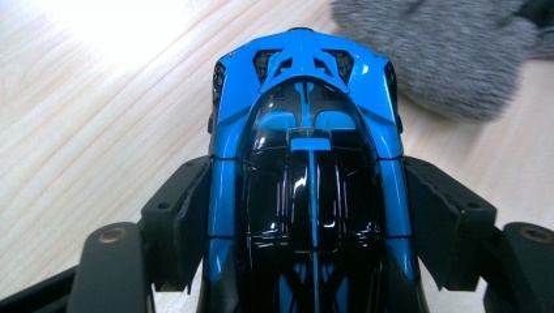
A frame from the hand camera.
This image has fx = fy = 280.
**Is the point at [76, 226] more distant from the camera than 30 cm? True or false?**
False

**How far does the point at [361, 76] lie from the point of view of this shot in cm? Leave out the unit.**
9.3

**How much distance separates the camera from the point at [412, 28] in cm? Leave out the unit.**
15.4

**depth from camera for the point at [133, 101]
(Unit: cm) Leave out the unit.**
15.4

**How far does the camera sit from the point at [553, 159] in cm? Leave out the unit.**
14.6

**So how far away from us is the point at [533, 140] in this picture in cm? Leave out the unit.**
14.9

